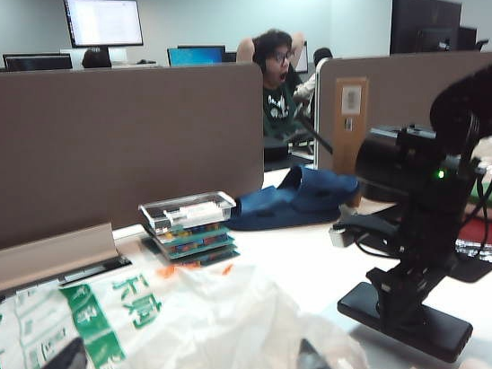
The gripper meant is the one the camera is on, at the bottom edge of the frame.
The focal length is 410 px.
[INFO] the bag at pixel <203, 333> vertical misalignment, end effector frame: 14.5 centimeters down
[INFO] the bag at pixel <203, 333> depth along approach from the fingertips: 13.4 centimeters
